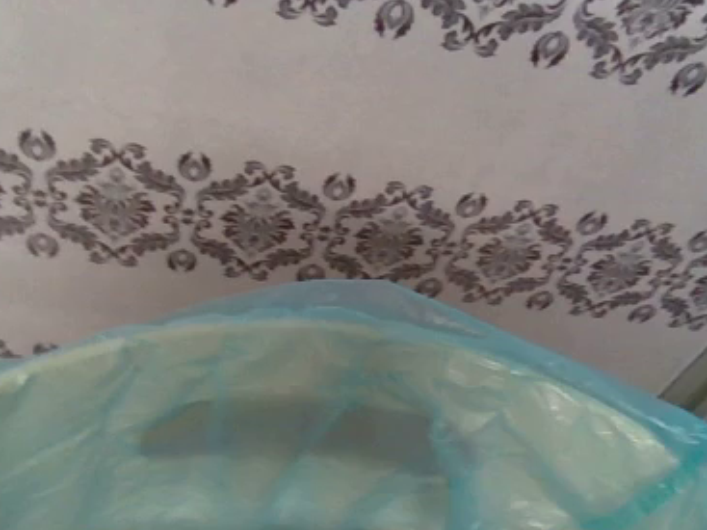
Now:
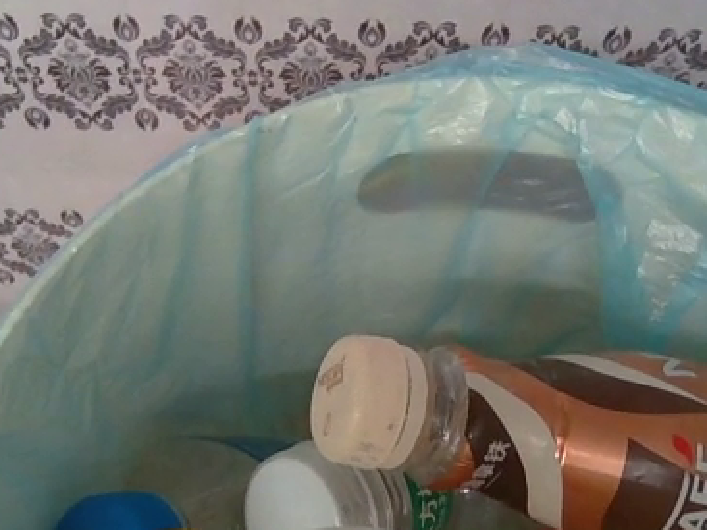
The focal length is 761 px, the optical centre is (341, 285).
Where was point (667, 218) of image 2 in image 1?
[531, 495]
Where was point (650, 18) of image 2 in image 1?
[507, 188]
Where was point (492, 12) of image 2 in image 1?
[338, 162]
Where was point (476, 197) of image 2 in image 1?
[304, 441]
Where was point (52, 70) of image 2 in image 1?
out of view
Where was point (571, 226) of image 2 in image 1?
[417, 481]
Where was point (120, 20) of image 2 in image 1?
out of view
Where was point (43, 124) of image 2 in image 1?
out of view
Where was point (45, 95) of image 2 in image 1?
out of view
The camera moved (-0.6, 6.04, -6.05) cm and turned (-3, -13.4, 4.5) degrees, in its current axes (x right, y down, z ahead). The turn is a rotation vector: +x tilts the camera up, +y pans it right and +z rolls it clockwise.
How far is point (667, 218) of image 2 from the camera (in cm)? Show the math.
In image 1: (531, 495)
Lens distortion: small
Without the rotation = (531, 495) rotated by (3, 13.4, -4.5) degrees = (748, 446)
Shift in y = 446 − 218 = 228 px
Pixels from centre = 446 − 285 = 161 px
Depth = (focal length × move down − pixels from centre × move ahead) / shift = (761 × 6.04 − 161 × (-6.05)) / 228 = (4596.44 − (-974.05)) / 228 = 5570.49 / 228 = 24.4 cm
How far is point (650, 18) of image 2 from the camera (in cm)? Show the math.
In image 1: (507, 188)
Lens distortion: small
Without the rotation = (507, 188) rotated by (3, 13.4, -4.5) degrees = (699, 116)
Shift in y = 116 − 18 = 98 px
Pixels from centre = 116 − 285 = -169 px
Depth = (focal length × move down − pixels from centre × move ahead) / shift = (761 × 6.04 − (-169) × (-6.05)) / 98 = (4596.44 − 1022.45) / 98 = 3573.99 / 98 = 36.5 cm
